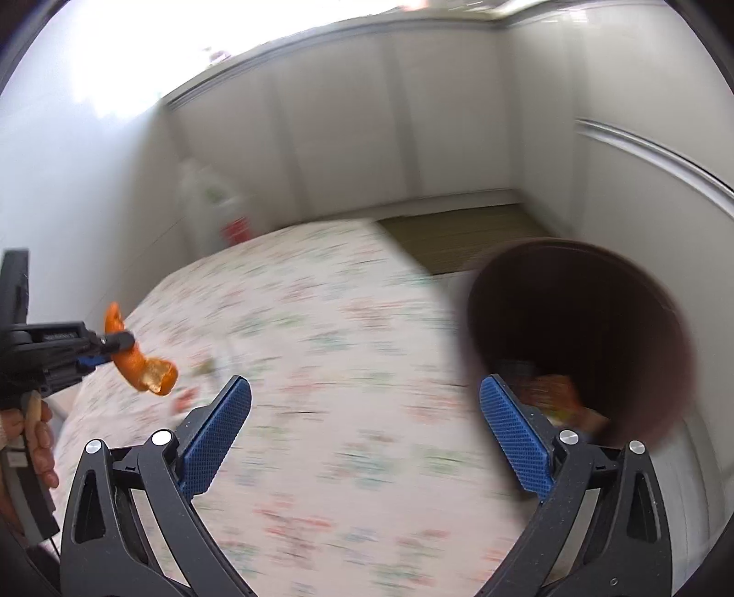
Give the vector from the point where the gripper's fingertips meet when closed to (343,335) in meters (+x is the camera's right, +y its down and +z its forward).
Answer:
(-0.025, -0.001, 0.152)

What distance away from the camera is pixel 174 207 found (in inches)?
30.55

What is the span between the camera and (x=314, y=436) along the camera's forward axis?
0.20m

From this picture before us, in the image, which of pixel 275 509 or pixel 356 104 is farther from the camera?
pixel 356 104

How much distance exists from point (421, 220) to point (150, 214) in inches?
37.36

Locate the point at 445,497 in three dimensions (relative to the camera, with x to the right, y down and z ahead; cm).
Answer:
(5.0, 12.7, 14.5)

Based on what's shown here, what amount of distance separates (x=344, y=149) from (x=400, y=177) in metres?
0.22

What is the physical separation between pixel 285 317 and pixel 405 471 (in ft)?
0.72

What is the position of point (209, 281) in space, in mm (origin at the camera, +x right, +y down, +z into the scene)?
(-279, -34, 446)

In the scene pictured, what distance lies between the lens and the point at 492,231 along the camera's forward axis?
2.845 ft

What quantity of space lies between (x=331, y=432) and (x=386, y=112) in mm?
917

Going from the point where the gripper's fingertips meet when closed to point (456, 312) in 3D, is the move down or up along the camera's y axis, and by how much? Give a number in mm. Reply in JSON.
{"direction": "up", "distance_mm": 27}

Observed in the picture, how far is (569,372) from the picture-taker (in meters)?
0.33

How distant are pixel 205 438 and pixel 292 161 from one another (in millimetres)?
984

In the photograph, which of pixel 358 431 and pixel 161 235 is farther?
pixel 161 235

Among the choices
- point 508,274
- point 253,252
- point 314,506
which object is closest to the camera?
point 314,506

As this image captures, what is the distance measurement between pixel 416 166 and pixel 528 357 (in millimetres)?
773

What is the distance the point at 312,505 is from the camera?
0.16 metres

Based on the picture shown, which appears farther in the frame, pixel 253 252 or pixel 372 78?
pixel 372 78

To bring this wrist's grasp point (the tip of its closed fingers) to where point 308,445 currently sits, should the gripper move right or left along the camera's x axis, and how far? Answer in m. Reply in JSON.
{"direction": "left", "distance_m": 0.046}

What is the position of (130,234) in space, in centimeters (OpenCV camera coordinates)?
(-68.4, -19.0, 58.5)

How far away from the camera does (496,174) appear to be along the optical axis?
89.8cm

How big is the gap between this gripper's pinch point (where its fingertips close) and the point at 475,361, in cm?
9.7

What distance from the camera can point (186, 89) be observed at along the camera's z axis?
0.65 meters

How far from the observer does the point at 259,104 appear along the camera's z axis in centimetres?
73.5

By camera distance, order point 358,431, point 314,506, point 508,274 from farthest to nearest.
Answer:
point 508,274
point 358,431
point 314,506

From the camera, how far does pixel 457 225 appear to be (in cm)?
93.7
